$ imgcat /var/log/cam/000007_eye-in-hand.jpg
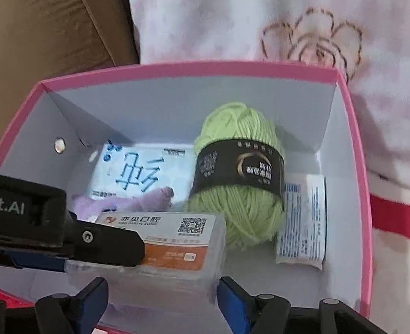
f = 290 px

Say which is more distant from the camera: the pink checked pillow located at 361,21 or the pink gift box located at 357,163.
Checking the pink checked pillow located at 361,21 against the pink gift box located at 357,163, the farther from the camera turns out to be the pink checked pillow.
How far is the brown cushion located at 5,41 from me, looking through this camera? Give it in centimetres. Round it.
The picture puts the brown cushion located at 5,41 at a depth of 29 centimeters.
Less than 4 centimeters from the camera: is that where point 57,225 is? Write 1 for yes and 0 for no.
0
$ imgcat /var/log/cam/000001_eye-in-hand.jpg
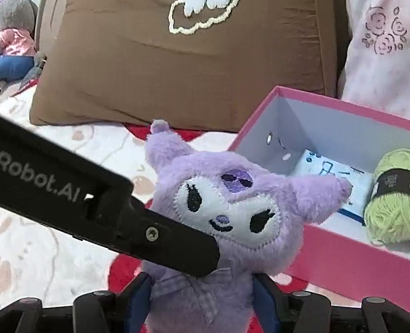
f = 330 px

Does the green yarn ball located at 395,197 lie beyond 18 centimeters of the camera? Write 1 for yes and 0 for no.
1
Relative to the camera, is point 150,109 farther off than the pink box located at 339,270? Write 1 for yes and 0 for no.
1
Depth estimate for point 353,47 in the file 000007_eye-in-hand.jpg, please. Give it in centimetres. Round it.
The depth of point 353,47 in the file 000007_eye-in-hand.jpg is 23 centimeters.
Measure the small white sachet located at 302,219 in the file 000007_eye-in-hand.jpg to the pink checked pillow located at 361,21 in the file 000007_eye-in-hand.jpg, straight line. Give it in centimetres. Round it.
The direct distance between the small white sachet located at 302,219 in the file 000007_eye-in-hand.jpg and the pink checked pillow located at 361,21 in the file 000007_eye-in-hand.jpg works out to 19 centimeters.
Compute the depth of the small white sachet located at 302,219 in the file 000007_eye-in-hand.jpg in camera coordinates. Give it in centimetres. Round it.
Looking through the camera, the small white sachet located at 302,219 in the file 000007_eye-in-hand.jpg is about 25 centimeters away.
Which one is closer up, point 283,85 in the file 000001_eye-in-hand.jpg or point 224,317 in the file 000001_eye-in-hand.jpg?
In the depth comparison of point 283,85 in the file 000001_eye-in-hand.jpg and point 224,317 in the file 000001_eye-in-hand.jpg, the closer one is point 224,317 in the file 000001_eye-in-hand.jpg.
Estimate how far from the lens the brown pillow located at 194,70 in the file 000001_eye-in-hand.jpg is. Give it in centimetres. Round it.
The estimated depth of the brown pillow located at 194,70 in the file 000001_eye-in-hand.jpg from the camera is 57 centimeters.
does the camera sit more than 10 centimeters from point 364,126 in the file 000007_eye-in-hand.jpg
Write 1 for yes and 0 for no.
1
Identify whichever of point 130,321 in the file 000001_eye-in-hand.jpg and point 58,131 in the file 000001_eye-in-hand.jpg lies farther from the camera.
Of point 130,321 in the file 000001_eye-in-hand.jpg and point 58,131 in the file 000001_eye-in-hand.jpg, the one farther from the camera is point 58,131 in the file 000001_eye-in-hand.jpg.
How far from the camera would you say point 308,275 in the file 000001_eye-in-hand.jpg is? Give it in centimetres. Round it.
The camera sees point 308,275 in the file 000001_eye-in-hand.jpg at a depth of 36 centimeters.
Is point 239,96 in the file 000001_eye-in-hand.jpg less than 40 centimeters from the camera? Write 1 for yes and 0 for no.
0
